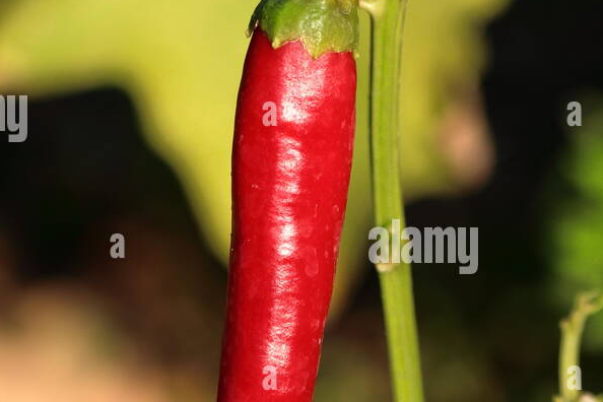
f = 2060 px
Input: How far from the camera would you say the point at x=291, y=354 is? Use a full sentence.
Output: Relative to the camera, the point at x=291, y=354 sits at a depth of 278 mm.
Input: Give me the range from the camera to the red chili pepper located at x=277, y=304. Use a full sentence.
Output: From the viewpoint of this photo, the red chili pepper located at x=277, y=304 is 276 mm away.
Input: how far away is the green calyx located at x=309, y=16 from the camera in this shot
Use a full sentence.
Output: The distance from the camera to the green calyx located at x=309, y=16 comes out to 266 mm.
